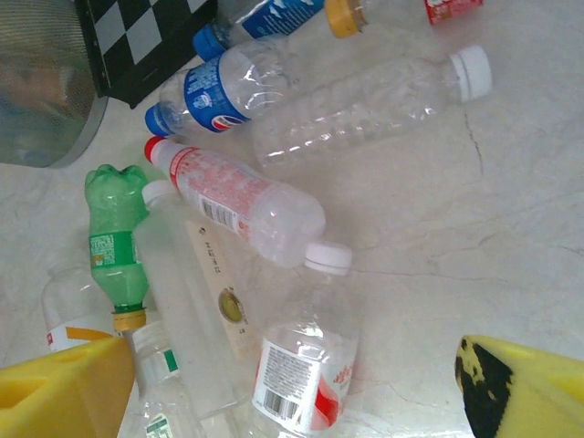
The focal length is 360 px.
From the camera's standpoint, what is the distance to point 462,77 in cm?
21.6

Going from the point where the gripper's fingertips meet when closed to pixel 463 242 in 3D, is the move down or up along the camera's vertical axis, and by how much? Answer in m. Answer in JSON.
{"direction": "up", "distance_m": 0.020}

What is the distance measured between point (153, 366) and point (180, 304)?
74 millimetres

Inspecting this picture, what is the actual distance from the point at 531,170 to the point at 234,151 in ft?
0.765

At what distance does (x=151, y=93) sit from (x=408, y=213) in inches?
11.95

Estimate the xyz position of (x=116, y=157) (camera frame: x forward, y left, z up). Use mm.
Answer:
(418, 201, 74)

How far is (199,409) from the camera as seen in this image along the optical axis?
273 mm

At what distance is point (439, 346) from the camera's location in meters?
0.245

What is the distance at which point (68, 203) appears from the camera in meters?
0.461

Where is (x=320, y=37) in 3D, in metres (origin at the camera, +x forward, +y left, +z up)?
(0.296, -0.027, 0.151)

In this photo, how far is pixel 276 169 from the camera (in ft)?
0.861

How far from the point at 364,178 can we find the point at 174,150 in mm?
170

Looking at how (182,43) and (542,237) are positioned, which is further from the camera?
(182,43)

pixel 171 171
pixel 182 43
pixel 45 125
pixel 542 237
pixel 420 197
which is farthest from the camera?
pixel 45 125

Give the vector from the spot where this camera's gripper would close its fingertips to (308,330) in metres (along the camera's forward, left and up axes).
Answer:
(0.140, -0.012, -0.037)

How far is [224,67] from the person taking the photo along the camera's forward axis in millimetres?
268

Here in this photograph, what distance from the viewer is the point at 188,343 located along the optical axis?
0.282 m

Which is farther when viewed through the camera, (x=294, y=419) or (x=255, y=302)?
(x=255, y=302)

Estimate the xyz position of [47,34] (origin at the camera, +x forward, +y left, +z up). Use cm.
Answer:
(36.3, 24.5, 19.0)

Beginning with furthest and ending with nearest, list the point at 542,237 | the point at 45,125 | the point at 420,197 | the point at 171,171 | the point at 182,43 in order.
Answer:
the point at 45,125 > the point at 182,43 > the point at 171,171 > the point at 420,197 > the point at 542,237

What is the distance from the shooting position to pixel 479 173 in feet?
0.777

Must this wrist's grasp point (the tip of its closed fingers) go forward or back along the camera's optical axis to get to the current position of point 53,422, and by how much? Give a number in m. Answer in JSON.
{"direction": "back", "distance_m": 0.029}

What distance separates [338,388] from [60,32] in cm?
43.7

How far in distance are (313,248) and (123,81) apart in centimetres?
27.0

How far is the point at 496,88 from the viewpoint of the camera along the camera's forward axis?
0.766 feet

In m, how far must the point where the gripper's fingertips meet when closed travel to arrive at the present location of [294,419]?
0.163
